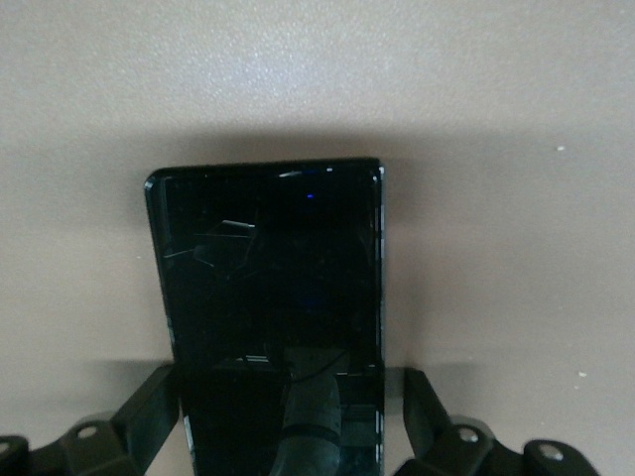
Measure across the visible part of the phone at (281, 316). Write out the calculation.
True size ≈ 6.9 cm
Edge pixels: (167, 317), (382, 316)
Apparent size = √((382 − 167)² + (317 − 316)²) = 215 px
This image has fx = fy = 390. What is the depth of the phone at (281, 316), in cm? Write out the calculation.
Distance from the camera = focal length × true size ÷ apparent size = 390 × 6.9 ÷ 215 = 12.5 cm
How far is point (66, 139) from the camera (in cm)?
11.8
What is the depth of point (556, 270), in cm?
13.2
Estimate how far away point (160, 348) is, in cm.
14.0
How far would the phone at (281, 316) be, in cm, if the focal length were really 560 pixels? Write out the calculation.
Distance from the camera = focal length × true size ÷ apparent size = 560 × 6.9 ÷ 215 = 18.0 cm
